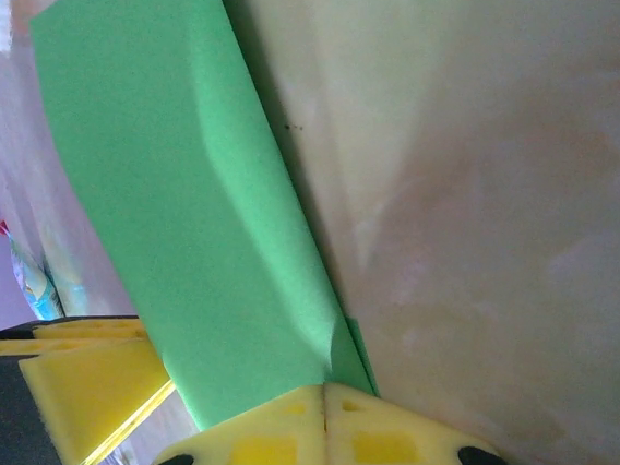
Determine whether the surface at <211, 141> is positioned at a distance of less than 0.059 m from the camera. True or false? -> False
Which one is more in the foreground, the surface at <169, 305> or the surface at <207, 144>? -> The surface at <207, 144>
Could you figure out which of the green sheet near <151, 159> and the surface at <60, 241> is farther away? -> The surface at <60, 241>
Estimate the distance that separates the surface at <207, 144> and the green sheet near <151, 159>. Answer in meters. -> 0.026 m
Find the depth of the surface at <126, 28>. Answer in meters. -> 0.093 m
